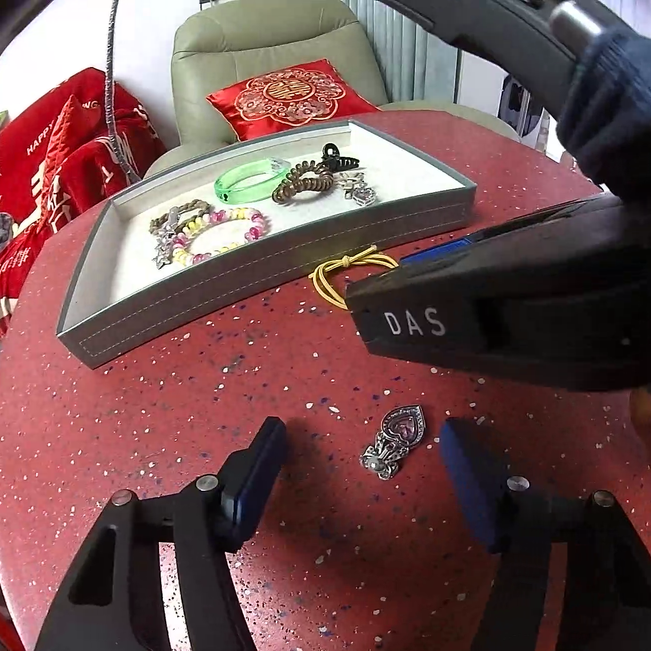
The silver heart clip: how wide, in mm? roughly 16 mm
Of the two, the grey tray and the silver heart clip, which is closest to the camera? the silver heart clip
